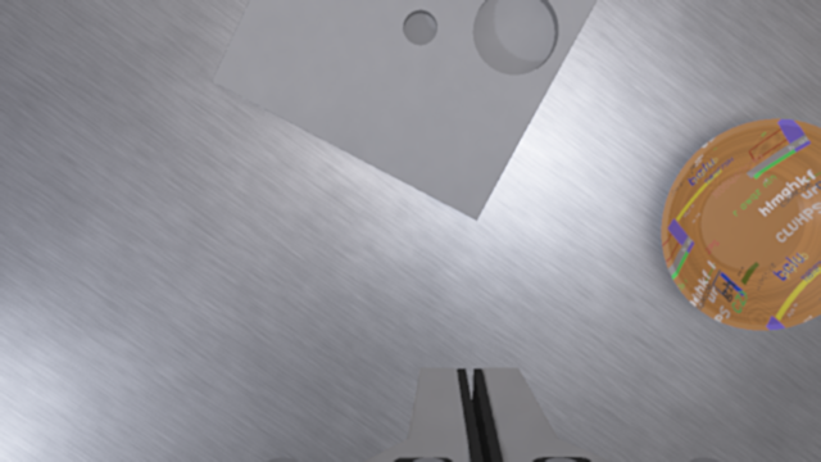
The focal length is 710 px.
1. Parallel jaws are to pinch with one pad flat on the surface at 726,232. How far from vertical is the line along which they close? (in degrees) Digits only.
0
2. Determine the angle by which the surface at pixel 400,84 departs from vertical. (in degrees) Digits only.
90
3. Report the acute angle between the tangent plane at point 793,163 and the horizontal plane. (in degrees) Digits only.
38
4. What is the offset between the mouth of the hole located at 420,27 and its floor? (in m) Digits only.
0.011
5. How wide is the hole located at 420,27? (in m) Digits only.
0.015
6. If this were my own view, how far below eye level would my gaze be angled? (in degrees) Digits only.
81
